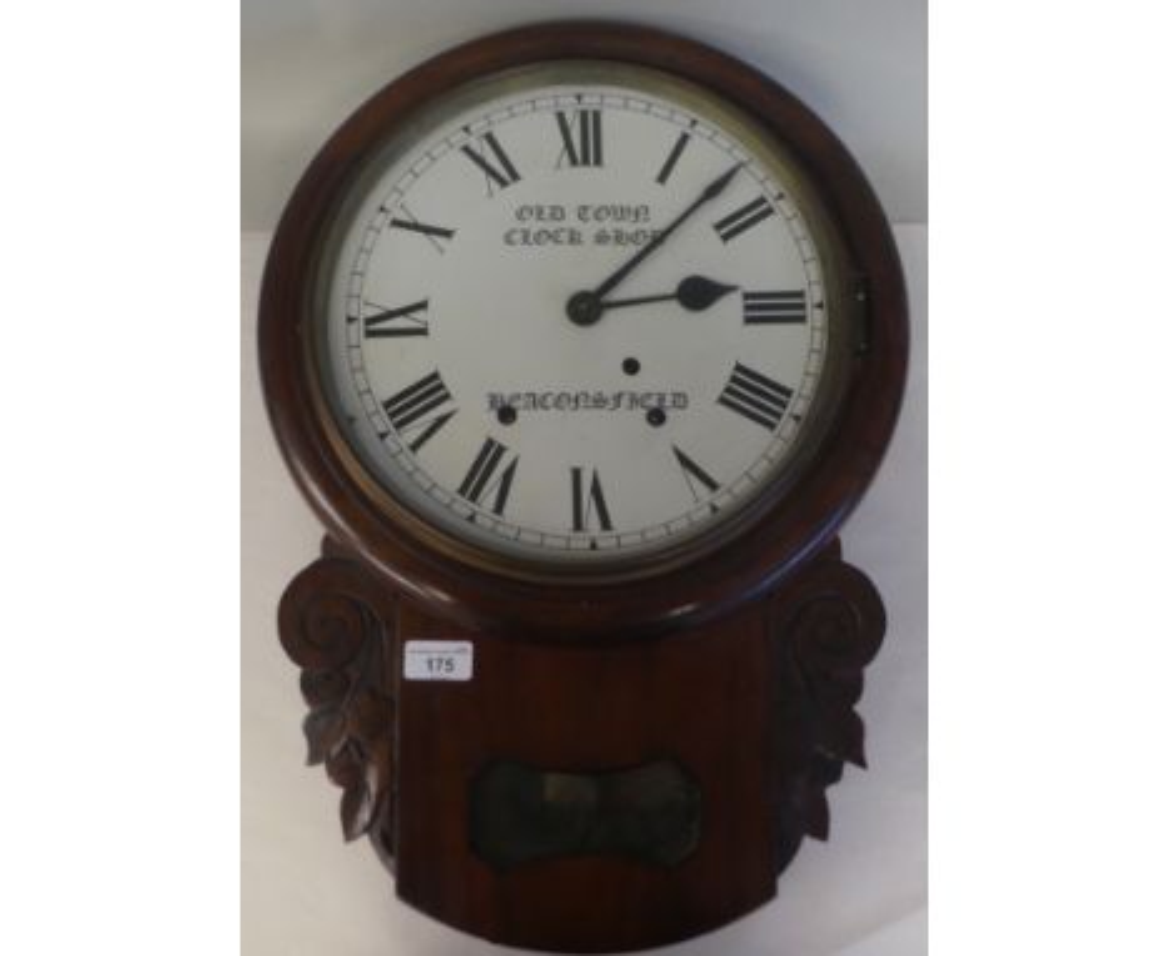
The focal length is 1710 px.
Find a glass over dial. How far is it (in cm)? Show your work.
Location: (579, 319)
Edge pixels: (319, 344), (839, 294)
Size in the image = √((839 - 319)² + (344 - 294)²) = 522 px
Physical size ≈ 32.5 cm
Depth = focal length · physical size / size in the image = 1710 · 32.5 / 522 = 106.5 cm
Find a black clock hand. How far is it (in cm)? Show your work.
Location: (591, 301)
Edge pixels: (571, 319), (739, 166)
Size in the image = √((739 - 571)² + (319 - 166)²) = 227 px
Physical size ≈ 14.1 cm
Depth = focal length · physical size / size in the image = 1710 · 14.1 / 227 = 106.2 cm
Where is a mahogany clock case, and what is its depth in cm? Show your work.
Location: (671, 584)
Edge pixels: (266, 369), (902, 364)
Size in the image = √((902 - 266)² + (369 - 364)²) = 636 px
Physical size ≈ 38.7 cm
Depth = focal length · physical size / size in the image = 1710 · 38.7 / 636 = 104.1 cm
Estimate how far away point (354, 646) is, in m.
1.05
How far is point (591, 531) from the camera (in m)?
1.04
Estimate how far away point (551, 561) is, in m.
1.03
